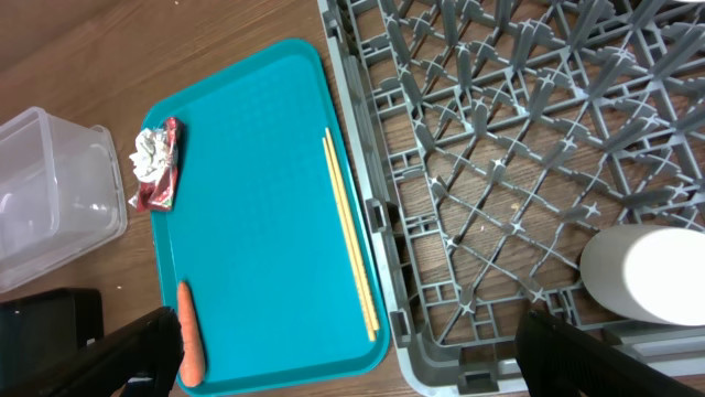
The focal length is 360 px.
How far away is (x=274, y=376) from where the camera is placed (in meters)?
0.423

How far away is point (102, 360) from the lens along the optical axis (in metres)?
0.066

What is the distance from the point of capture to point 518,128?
358 mm

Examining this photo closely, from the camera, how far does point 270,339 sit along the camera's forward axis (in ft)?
1.429

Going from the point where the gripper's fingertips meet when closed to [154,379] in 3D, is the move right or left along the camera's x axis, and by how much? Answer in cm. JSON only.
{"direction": "left", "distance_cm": 4.5}

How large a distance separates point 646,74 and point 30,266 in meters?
0.837

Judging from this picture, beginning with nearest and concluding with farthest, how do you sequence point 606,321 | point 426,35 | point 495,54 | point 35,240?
1. point 606,321
2. point 495,54
3. point 426,35
4. point 35,240

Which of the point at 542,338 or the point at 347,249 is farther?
the point at 347,249

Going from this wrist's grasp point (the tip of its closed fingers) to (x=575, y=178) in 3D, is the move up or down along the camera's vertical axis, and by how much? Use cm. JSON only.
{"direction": "up", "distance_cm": 5.2}

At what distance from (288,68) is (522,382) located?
1.385ft

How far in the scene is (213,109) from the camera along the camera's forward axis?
504mm

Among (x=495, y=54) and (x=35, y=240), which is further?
(x=35, y=240)

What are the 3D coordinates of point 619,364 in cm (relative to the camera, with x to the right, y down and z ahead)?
(4.8, 3.0, 6.3)

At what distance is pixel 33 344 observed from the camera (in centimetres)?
58.3

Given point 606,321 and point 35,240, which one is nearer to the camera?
point 606,321

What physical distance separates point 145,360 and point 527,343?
0.299 ft

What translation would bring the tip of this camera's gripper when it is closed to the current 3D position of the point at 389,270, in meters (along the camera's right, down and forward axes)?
(0.033, 0.026, 0.201)

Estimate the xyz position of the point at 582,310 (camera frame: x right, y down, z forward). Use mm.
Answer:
(209, 102, 318)

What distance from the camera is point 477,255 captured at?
0.355 m

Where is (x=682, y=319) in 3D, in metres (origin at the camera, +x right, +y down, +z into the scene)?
(0.194, 0.071, 0.207)

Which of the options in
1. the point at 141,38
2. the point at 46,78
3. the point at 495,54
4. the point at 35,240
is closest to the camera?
the point at 495,54

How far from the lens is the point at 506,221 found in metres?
0.355

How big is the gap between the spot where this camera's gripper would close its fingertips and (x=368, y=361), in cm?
32.0

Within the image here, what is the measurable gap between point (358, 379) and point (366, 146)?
0.852ft

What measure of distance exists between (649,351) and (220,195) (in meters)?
0.464

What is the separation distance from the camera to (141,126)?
55.2 cm

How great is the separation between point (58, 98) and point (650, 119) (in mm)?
833
